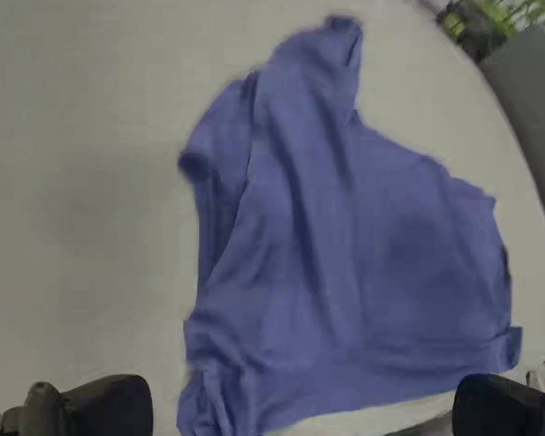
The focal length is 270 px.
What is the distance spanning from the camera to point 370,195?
0.308m

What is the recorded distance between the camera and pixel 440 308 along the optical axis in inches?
11.41

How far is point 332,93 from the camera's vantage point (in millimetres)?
349

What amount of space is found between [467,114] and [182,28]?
2.437 feet

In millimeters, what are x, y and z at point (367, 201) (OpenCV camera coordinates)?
(111, -21, 302)

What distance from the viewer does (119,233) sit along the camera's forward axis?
0.202 metres

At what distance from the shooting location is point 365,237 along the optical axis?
28.5cm

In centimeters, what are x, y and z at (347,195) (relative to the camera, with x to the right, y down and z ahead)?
(8.5, -2.7, 29.4)

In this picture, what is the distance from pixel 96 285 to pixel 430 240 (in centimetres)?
38.8

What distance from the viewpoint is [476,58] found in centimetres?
345.6

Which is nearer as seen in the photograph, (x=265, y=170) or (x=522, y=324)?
(x=265, y=170)

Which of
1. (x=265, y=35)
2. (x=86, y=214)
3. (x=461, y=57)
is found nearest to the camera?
(x=86, y=214)

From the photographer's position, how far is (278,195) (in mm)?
266

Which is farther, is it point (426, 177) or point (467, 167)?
point (467, 167)

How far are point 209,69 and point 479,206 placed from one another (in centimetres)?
49.4

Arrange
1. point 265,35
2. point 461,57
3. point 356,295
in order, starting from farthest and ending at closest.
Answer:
point 461,57 → point 265,35 → point 356,295

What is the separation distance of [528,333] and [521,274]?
0.467 feet

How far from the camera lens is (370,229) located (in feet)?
0.958

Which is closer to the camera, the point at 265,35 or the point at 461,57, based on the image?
the point at 265,35

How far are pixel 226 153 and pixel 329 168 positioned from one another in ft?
0.384

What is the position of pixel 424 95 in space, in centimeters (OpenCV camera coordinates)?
(33.3, -28.9, 50.4)

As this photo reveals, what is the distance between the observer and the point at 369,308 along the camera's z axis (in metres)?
0.254

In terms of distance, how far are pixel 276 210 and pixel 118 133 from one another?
178 millimetres
